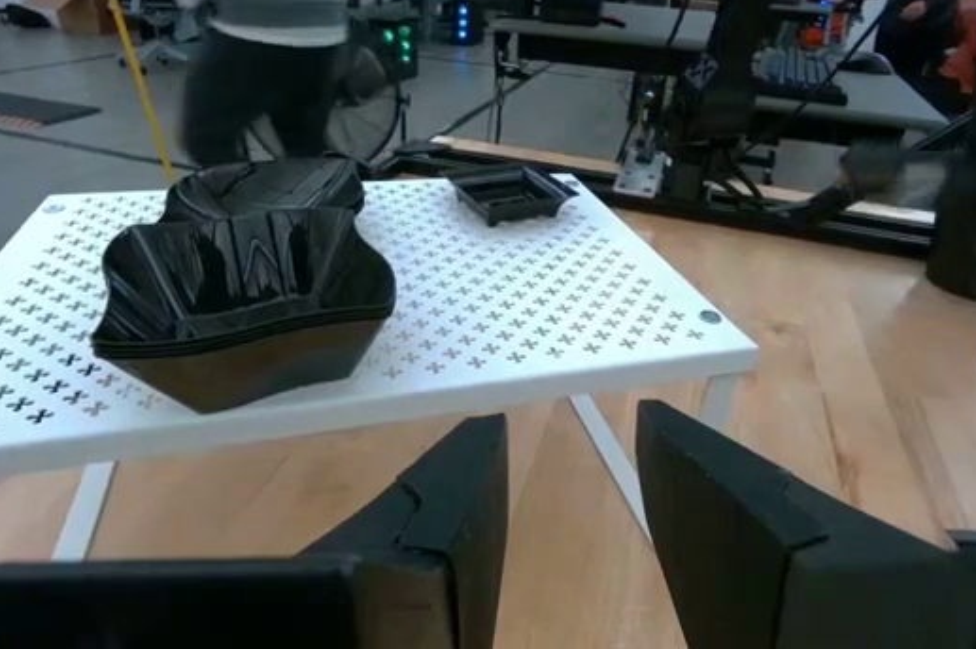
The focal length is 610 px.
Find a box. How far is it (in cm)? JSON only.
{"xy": [336, 329], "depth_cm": 18.6}
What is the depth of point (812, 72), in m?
1.142
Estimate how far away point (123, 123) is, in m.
3.561
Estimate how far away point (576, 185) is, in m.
0.409
